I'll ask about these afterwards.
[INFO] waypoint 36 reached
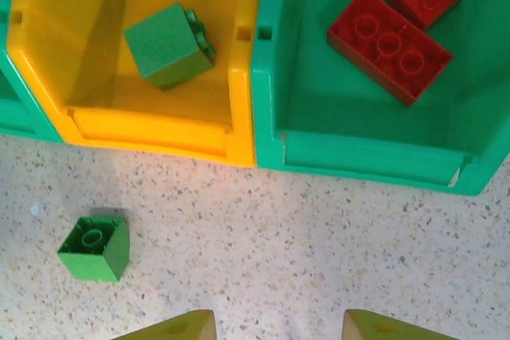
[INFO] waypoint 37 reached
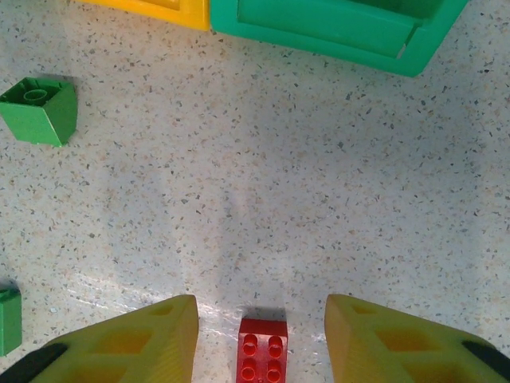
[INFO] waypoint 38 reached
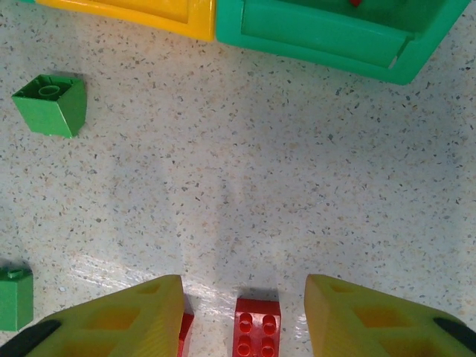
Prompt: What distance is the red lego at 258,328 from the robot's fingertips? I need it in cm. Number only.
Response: 12.3

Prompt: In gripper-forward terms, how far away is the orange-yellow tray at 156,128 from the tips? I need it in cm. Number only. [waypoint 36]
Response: 13.2

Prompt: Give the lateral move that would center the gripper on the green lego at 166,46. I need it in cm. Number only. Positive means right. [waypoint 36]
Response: -6.3

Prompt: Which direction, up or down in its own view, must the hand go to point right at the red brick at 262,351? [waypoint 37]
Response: down

